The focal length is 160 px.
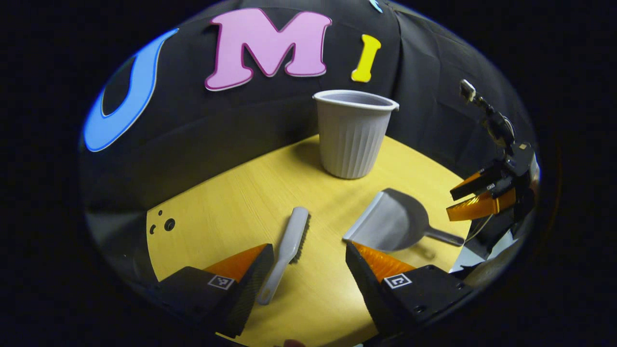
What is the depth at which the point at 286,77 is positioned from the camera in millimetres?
354

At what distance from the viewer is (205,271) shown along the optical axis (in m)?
0.062

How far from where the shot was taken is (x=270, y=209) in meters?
0.365

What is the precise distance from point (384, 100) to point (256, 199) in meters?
0.488

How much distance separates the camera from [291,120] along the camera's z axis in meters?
0.497

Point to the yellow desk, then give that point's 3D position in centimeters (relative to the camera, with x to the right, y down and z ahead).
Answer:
[231,206], at (-20.0, 9.0, 36.1)

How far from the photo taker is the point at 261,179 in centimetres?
44.6

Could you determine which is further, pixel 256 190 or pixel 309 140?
pixel 309 140

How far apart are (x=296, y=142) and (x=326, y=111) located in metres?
0.264

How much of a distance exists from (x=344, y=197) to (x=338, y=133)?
18.7 cm

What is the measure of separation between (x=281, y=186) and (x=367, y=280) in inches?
14.85

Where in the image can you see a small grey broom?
[289,243]

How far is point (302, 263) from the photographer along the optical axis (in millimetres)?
259

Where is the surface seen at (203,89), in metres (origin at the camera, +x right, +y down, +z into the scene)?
(-0.244, -0.230, 0.239)

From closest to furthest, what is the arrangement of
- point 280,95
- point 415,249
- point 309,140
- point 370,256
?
1. point 370,256
2. point 415,249
3. point 280,95
4. point 309,140

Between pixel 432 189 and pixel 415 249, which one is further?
pixel 432 189

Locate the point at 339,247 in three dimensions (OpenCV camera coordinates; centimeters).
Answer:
(6.5, 16.8, 28.7)

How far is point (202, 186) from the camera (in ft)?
1.358

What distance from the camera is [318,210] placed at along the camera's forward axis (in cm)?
36.7
